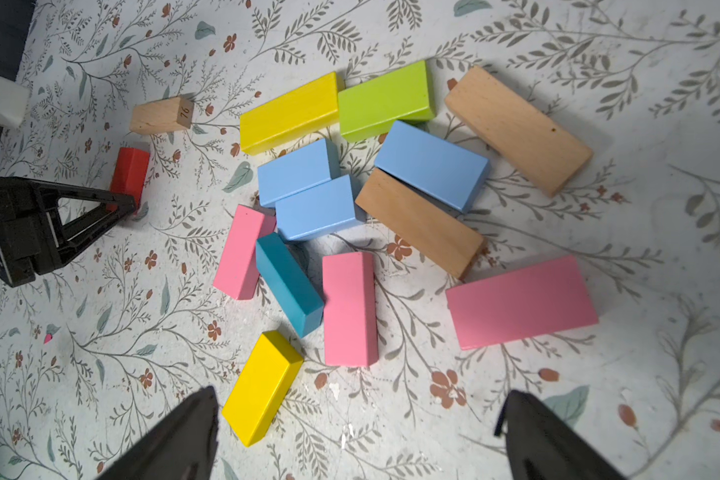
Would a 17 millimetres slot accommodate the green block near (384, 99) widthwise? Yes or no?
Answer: no
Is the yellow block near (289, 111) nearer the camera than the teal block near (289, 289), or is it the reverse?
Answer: the teal block
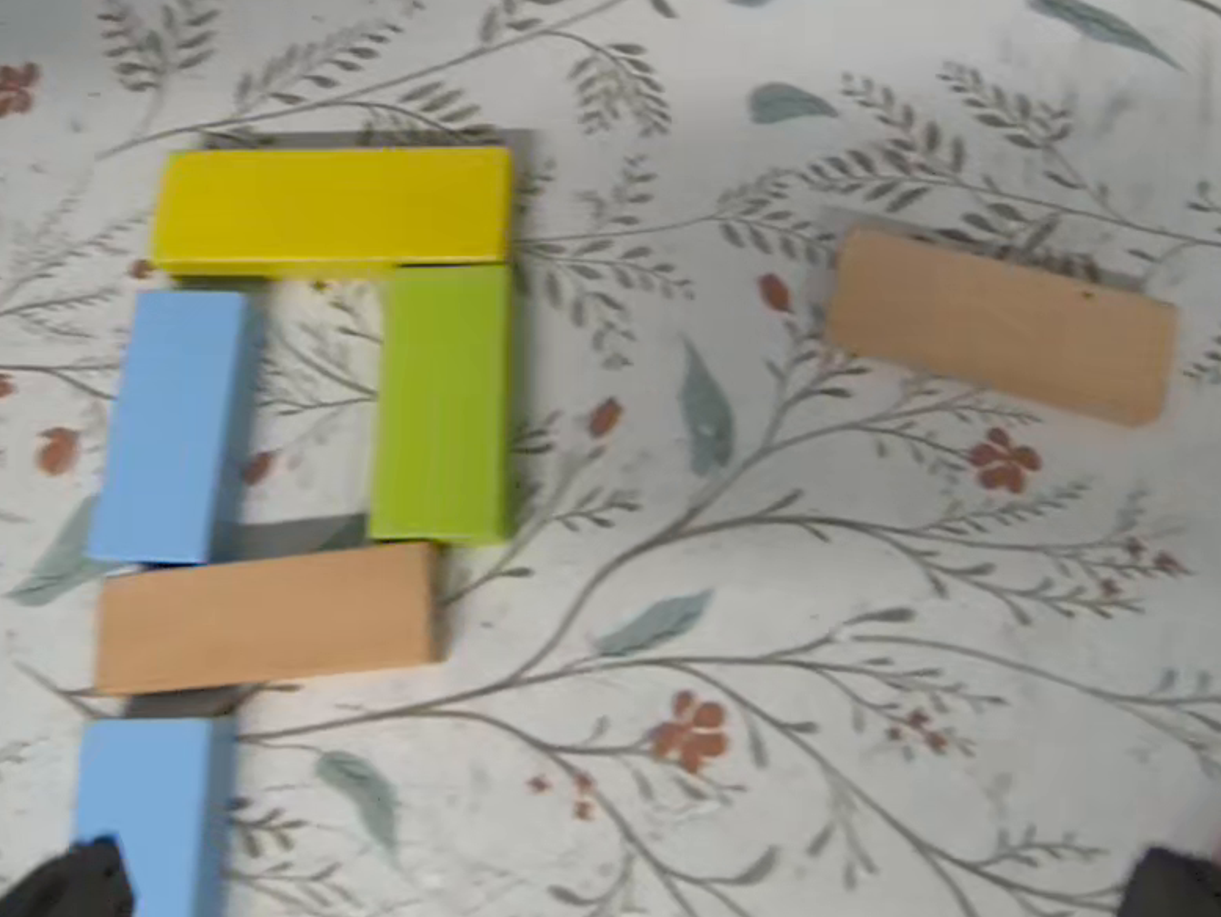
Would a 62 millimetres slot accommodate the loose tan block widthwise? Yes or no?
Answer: yes
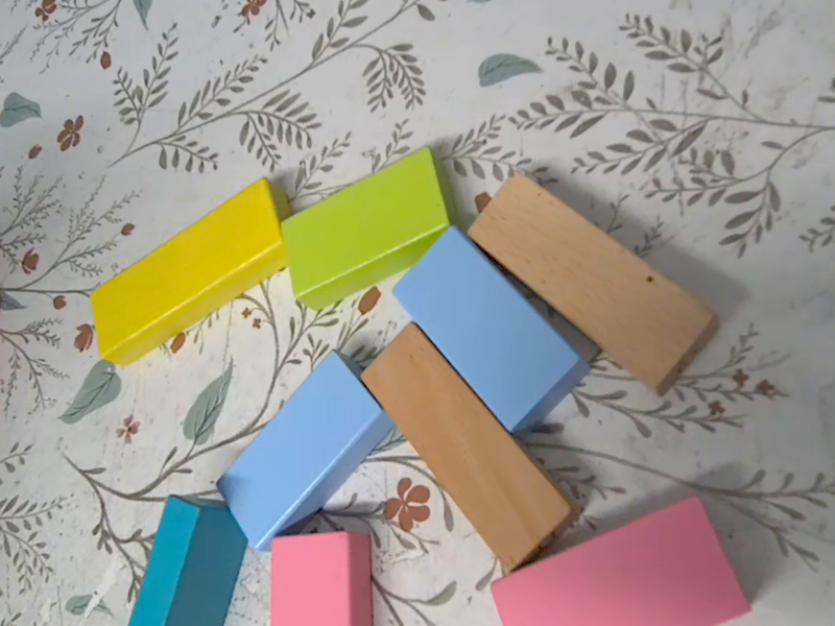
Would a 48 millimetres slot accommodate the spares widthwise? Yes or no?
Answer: yes
